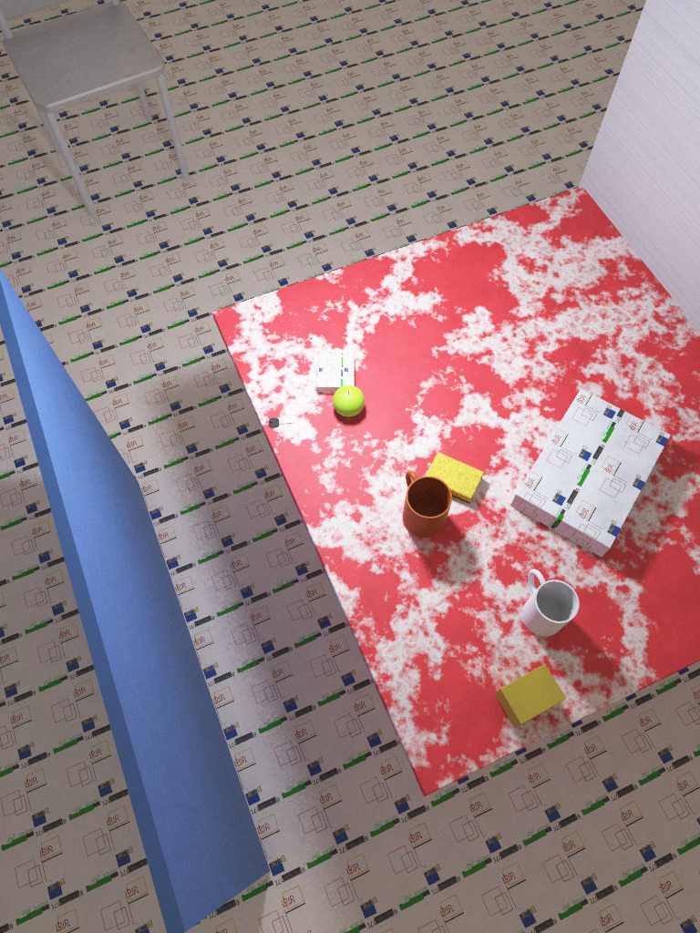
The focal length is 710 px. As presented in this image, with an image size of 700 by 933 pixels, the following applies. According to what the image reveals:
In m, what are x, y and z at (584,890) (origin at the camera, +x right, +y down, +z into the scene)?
(0.560, 1.012, 1.692)

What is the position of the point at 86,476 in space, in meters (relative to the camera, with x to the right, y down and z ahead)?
(-0.501, 0.020, 1.346)

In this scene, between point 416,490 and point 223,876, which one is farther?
point 416,490

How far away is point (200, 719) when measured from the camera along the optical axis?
1572 millimetres

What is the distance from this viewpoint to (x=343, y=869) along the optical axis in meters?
1.712

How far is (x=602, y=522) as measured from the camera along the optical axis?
4.413ft

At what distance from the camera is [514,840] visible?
1739 millimetres

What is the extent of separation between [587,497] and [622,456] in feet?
0.390

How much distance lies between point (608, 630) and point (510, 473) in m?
0.355

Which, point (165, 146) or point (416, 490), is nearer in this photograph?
point (416, 490)

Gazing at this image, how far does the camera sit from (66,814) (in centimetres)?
176.6

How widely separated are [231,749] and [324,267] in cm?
161.9

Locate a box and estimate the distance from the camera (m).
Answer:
[530,695], 1.208 m

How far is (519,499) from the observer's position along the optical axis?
1379 millimetres

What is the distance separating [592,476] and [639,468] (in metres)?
0.095

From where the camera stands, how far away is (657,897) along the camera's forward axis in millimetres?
1685

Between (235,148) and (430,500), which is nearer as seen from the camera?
(430,500)

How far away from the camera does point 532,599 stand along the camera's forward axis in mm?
1250
